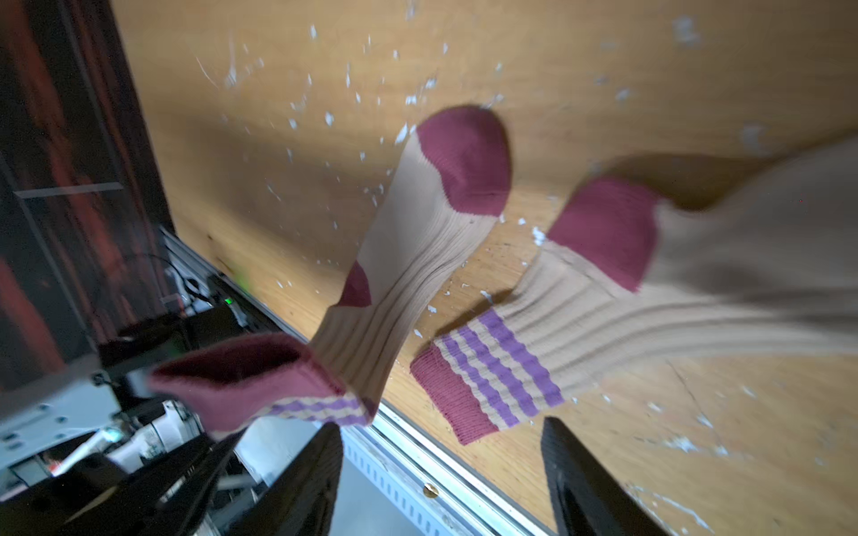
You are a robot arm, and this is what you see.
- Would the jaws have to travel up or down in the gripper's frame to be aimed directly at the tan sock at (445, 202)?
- Up.
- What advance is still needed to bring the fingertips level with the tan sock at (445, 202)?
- 0.109 m forward.
